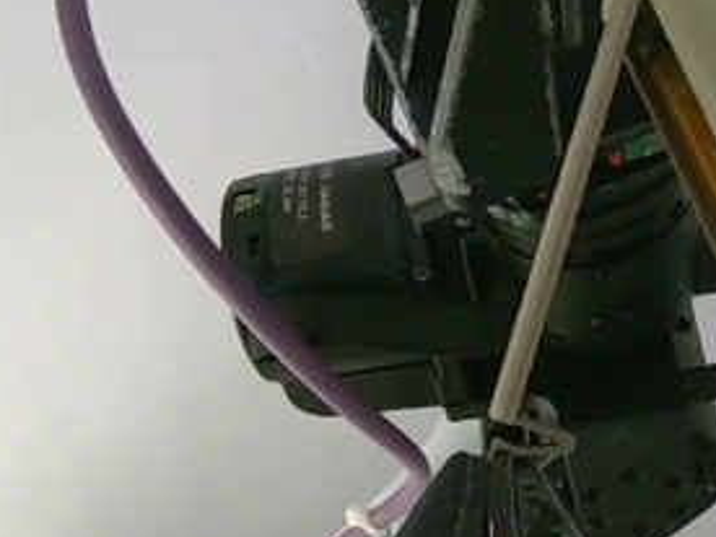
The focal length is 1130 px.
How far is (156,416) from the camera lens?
2.590 ft

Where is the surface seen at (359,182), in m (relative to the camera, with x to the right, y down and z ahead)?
(0.001, -0.021, 0.286)

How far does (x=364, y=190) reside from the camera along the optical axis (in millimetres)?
284

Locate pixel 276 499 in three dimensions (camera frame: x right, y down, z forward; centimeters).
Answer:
(-5.6, 16.6, 80.9)

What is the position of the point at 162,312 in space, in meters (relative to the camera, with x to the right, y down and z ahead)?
(-0.125, 0.030, 0.756)

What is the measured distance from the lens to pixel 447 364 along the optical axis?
0.295m

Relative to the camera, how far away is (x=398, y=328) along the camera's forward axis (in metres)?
0.280

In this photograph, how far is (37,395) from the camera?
790mm

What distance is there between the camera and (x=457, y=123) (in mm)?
172

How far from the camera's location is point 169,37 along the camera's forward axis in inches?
26.91

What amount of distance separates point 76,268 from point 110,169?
7.3 cm

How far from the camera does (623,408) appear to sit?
0.950 feet

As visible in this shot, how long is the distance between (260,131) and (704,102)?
0.585 meters

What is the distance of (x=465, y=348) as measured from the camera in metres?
0.284
